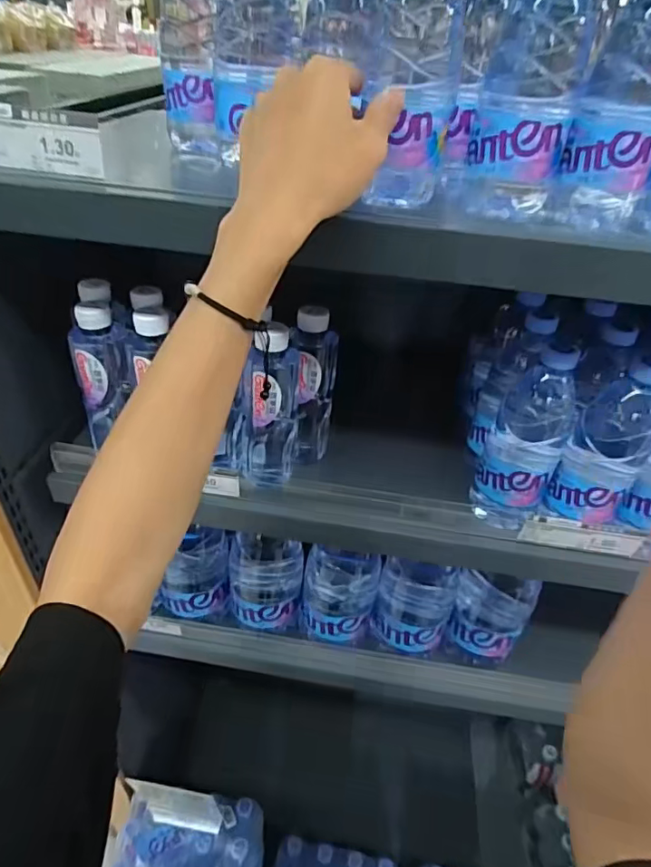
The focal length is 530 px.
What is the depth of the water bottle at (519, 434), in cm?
51.2
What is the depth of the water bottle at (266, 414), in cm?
54.0
